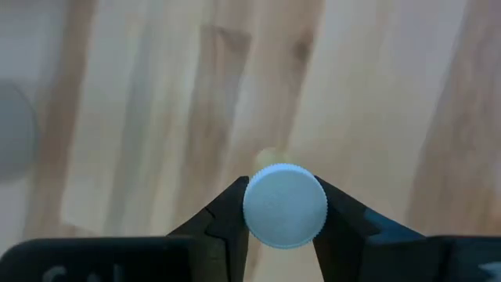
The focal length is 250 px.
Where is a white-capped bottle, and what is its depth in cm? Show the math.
Location: (284, 205)
Opposite edges: (249, 183), (320, 230)
Span in pixels = sqrt((320 - 249)**2 + (230 - 183)**2) = 85 px
Physical span ~ 2.7 cm
Distance from the camera = focal length * physical span / span in pixels = 250 * 2.7 / 85 = 7.9 cm
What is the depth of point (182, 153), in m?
0.196
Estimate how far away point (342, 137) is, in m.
0.175
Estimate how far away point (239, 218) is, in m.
0.073
